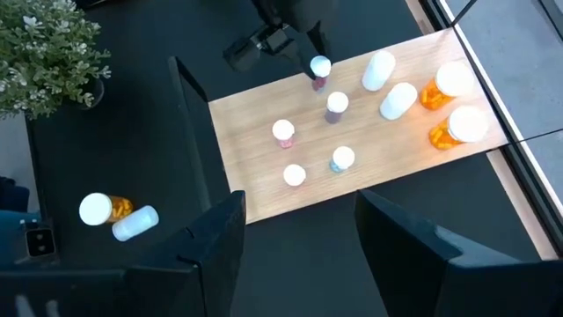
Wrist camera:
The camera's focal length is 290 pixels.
Query: Which direction, right or left in the image, do you nudge the bottle located at (380, 69) to move it farther from the cap located at (468, 122)?
Result: left
Query: Sorting the cap located at (468, 122) and the bottle located at (380, 69) by pixel x in descending order, which comes first, the bottle located at (380, 69) or the cap located at (468, 122)?
Result: the cap
